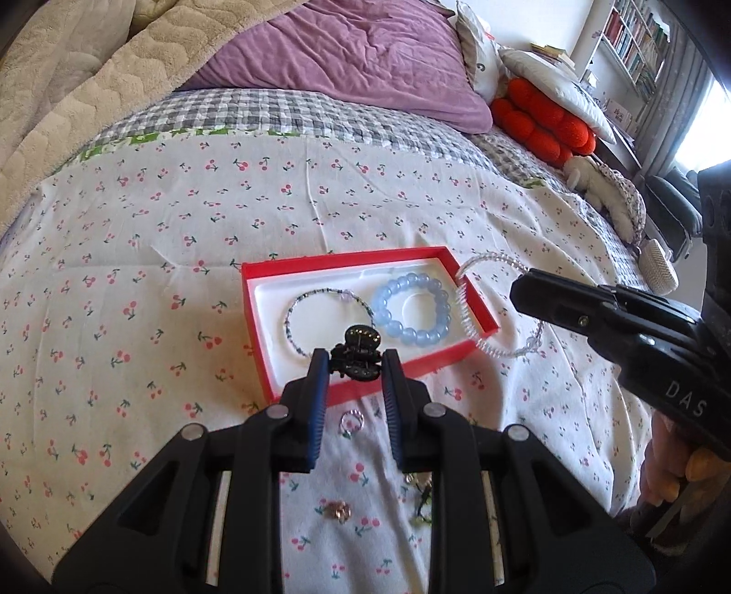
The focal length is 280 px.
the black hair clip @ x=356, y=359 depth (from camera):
11.5 centimeters
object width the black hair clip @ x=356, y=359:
2.1 centimeters
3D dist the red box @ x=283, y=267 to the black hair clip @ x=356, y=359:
9.8 centimeters
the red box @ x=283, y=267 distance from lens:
18.7 centimeters
